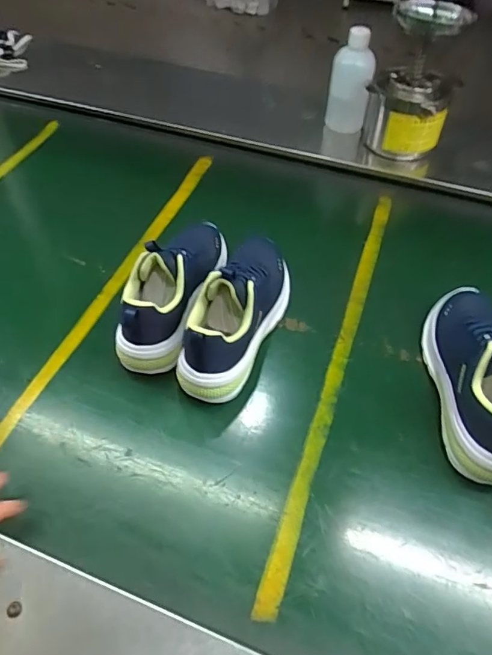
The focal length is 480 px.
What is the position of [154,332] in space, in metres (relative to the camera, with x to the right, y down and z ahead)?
(-0.110, 0.006, 0.567)

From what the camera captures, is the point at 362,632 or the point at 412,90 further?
the point at 412,90

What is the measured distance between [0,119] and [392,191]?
0.877 meters

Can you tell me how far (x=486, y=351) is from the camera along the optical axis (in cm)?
50.4

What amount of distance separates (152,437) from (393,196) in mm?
604

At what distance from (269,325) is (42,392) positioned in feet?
0.995

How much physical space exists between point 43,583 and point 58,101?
3.092ft

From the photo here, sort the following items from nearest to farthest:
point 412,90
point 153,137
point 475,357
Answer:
point 475,357 → point 412,90 → point 153,137

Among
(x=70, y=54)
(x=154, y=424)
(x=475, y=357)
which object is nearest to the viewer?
(x=475, y=357)

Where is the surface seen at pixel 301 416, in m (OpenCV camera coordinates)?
(0.067, 0.107, 0.570)

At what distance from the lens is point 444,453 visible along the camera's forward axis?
53.4 centimetres

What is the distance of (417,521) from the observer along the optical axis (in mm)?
490

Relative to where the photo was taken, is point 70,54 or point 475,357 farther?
point 70,54

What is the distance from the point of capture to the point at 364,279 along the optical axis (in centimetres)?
70.8

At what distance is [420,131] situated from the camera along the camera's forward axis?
2.664 feet

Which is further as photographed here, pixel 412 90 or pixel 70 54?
pixel 70 54

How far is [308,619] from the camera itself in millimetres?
439

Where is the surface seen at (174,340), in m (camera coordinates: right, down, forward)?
(-0.088, 0.016, 0.580)

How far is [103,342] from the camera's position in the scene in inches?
25.06

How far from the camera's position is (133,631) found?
1.362 feet

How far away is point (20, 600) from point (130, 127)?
85.0 centimetres

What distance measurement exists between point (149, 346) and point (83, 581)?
25.3 cm

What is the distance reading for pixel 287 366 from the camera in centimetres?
61.7
